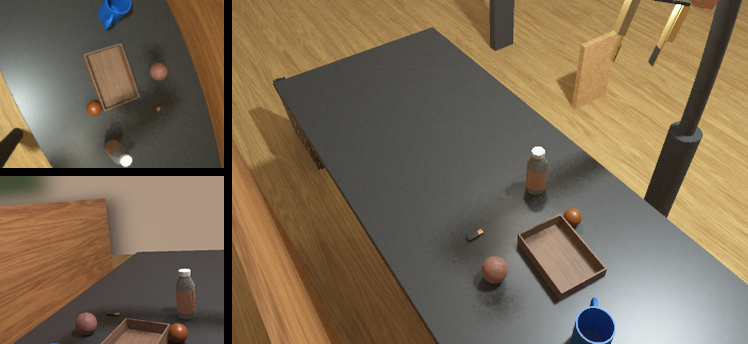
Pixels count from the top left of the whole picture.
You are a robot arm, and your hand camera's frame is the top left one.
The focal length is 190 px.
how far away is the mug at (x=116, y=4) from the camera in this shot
57.8 cm
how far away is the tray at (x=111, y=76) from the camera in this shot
58.3 cm
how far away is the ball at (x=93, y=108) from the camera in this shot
52.5 cm
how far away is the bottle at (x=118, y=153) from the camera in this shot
47.8 cm
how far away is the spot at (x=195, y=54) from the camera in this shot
90.8 cm
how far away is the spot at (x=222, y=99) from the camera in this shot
84.4 cm
